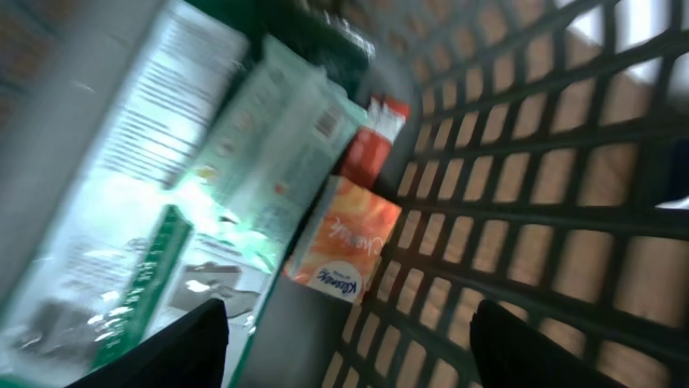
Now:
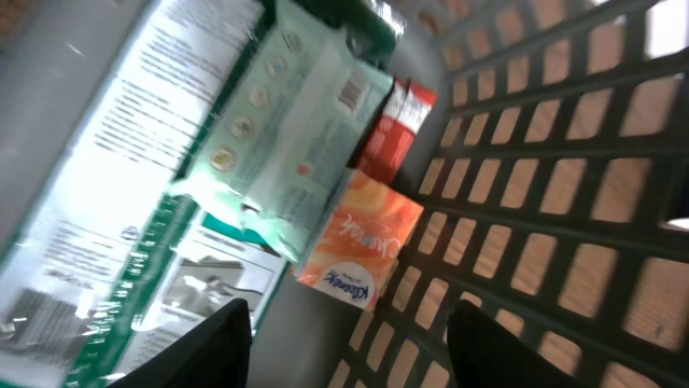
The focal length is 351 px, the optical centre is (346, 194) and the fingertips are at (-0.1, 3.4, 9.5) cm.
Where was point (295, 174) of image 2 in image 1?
[272, 192]
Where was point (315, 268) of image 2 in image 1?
[308, 268]
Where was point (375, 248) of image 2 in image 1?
[361, 247]
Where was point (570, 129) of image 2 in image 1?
[514, 130]
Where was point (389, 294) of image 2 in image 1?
[374, 287]
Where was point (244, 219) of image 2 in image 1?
[223, 231]
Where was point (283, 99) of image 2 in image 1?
[265, 125]
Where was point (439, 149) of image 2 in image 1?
[414, 154]
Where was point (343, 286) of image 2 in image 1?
[334, 282]
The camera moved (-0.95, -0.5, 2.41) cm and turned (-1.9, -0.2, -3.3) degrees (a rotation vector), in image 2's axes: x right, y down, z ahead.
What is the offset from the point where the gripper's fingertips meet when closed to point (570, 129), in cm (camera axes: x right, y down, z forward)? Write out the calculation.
In image 1: (514, 130)
Lens distortion: small
Without the rotation = (514, 130) rotated by (1.9, 0.2, 3.3) degrees = (520, 128)
Parallax in x = 520 - 570 = -50 px
Pixels from centre = 520 - 346 = 174 px
Depth = (focal length × move right - pixels from centre × move ahead) / parallax = (351 × (-0.95) - 174 × 2.41) / (-50) = (-333.45 - 419.34) / (-50) = -752.79 / (-50) = 15.1 cm
Right of the camera = (x - centre x) × depth / focal length = (570 - 346) × 15.1 / 351 = 9.6 cm
Down from the camera = (y - centre y) × depth / focal length = (129 - 194) × 15.1 / 351 = -2.8 cm
Offset = (right, down, depth) - fingertips = (9.6, -2.8, 15.1) - (-0.1, 3.4, 9.5) = (9.7, -6.2, 5.6) cm
Is that point where the fingertips would close? no
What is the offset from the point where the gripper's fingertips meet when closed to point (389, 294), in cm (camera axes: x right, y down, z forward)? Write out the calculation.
In image 1: (374, 287)
Lens distortion: small
Without the rotation = (374, 287) rotated by (1.9, 0.2, 3.3) degrees = (370, 276)
Parallax in x = 370 - 389 = -19 px
Pixels from centre = 370 - 346 = 24 px
Depth = (focal length × move right - pixels from centre × move ahead) / parallax = (351 × (-0.95) - 24 × 2.41) / (-19) = (-333.45 - 57.84) / (-19) = -391.29 / (-19) = 20.6 cm
Right of the camera = (x - centre x) × depth / focal length = (389 - 346) × 20.6 / 351 = 2.5 cm
Down from the camera = (y - centre y) × depth / focal length = (294 - 194) × 20.6 / 351 = 5.9 cm
Offset = (right, down, depth) - fingertips = (2.5, 5.9, 20.6) - (-0.1, 3.4, 9.5) = (2.6, 2.5, 11.1) cm
Is that point where the fingertips would close? no
